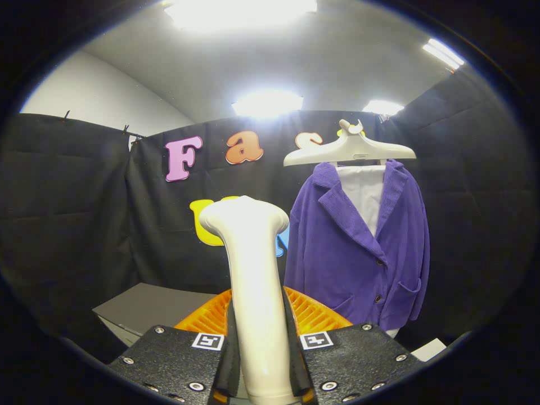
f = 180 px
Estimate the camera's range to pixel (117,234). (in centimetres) 82.8cm
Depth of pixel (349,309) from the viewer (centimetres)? 37.9cm
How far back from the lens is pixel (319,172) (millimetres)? 429mm
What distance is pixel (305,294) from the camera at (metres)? 0.407m
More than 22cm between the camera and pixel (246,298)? no
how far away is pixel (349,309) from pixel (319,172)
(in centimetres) 41.7cm
